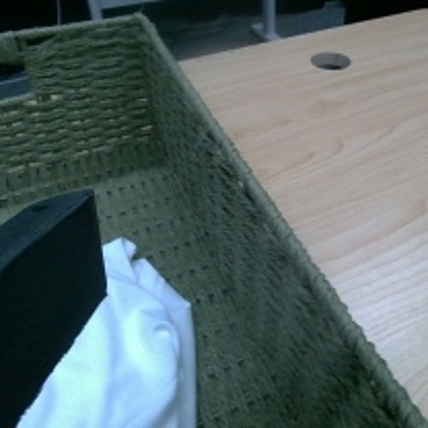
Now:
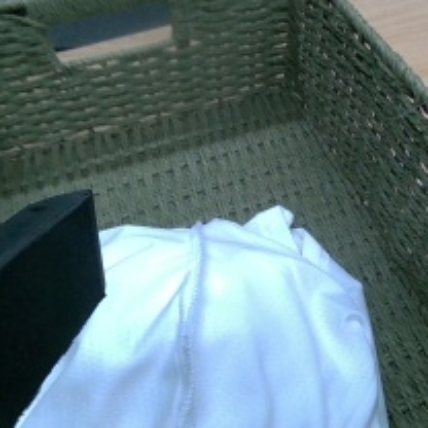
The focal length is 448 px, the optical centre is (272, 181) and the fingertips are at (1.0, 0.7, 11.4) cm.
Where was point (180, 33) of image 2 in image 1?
[38, 88]
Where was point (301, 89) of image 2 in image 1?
[161, 138]
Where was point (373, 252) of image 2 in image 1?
[210, 277]
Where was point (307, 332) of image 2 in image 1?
[110, 339]
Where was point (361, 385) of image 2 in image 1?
[158, 387]
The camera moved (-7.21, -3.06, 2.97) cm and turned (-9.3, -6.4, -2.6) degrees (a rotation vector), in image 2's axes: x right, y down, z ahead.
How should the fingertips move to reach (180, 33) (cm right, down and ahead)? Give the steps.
Same point in image 1: (38, 88)
Lens distortion: small
Corrected for the turn = (38, 88) rotated by (9.3, 6.4, 2.6) degrees = (95, 6)
Parallax in x = 95 − 180 = -85 px
Pixels from centre = 95 − 272 = -177 px
Depth = (focal length × move right − pixels from centre × move ahead) / parallax = (448 × (-7.21) − (-177) × 2.97) / (-85) = (-3230.08 − (-525.69)) / (-85) = -2704.39 / (-85) = 31.8 cm
Right of the camera = (x − centre x) × depth / focal length = (180 − 272) × 31.8 / 448 = -6.5 cm
Down from the camera = (y − centre y) × depth / focal length = (33 − 181) × 31.8 / 448 = -10.5 cm
From the fingertips = (right, down, depth) − fingertips = (-6.5, -10.5, 31.8) − (1.0, 0.7, 11.4) = (-7.5, -11.2, 20.4) cm
Is that point where the fingertips would close? no
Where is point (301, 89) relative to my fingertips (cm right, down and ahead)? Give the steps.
Same point in image 1: (161, 138)
Lens distortion: small
Corrected for the turn = (161, 138) rotated by (9.3, 6.4, 2.6) degrees = (214, 60)
Parallax in x = 214 − 301 = -87 px
Pixels from centre = 214 − 272 = -58 px
Depth = (focal length × move right − pixels from centre × move ahead) / parallax = (448 × (-7.21) − (-58) × 2.97) / (-87) = (-3230.08 − (-172.26)) / (-87) = -3057.82 / (-87) = 35.1 cm
Right of the camera = (x − centre x) × depth / focal length = (301 − 272) × 35.1 / 448 = 2.3 cm
Down from the camera = (y − centre y) × depth / focal length = (89 − 181) × 35.1 / 448 = -7.2 cm
From the fingertips = (right, down, depth) − fingertips = (2.3, -7.2, 35.1) − (1.0, 0.7, 11.4) = (1.3, -7.9, 23.7) cm
Is that point where the fingertips would close? no
